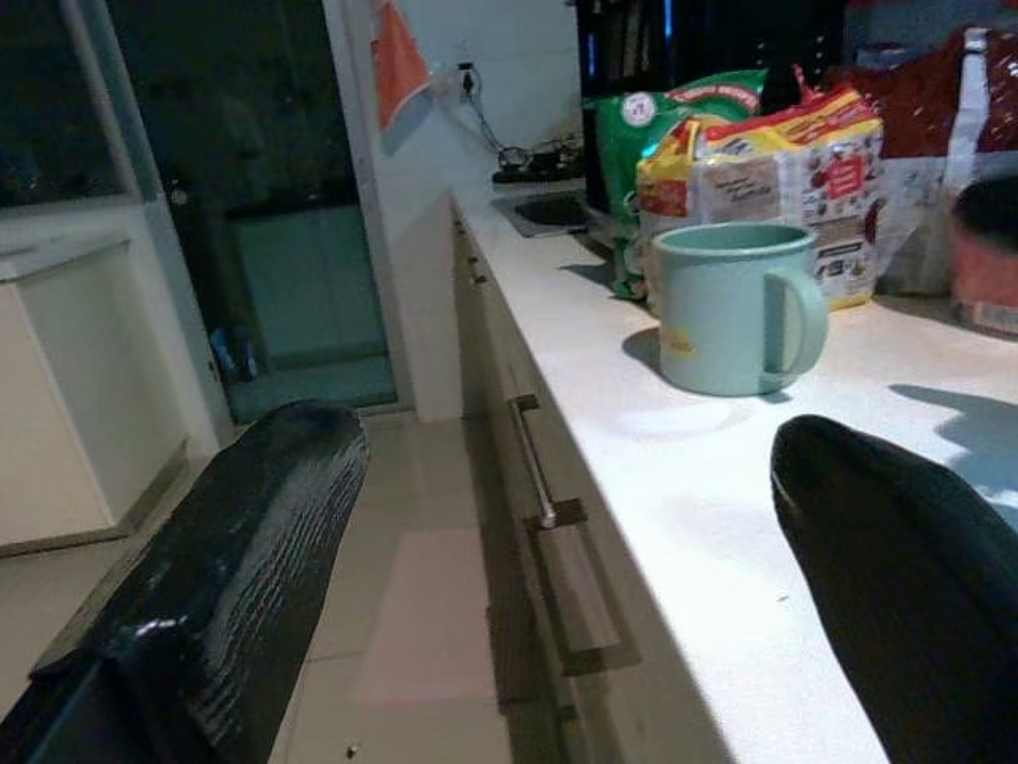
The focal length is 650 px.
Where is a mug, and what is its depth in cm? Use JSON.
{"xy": [743, 303], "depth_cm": 32.3}
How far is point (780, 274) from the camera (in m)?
0.310
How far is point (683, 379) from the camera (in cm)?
35.7
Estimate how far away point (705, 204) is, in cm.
40.5
